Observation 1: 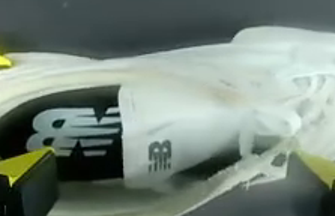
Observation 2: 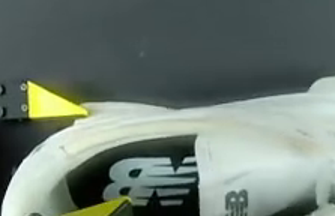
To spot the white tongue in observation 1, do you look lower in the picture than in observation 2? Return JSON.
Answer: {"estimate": "no"}
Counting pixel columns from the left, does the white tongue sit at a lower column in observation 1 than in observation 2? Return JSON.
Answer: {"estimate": "yes"}
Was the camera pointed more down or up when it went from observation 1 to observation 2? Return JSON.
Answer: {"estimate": "up"}
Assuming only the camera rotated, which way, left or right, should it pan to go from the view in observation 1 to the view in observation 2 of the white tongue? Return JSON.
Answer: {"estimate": "left"}
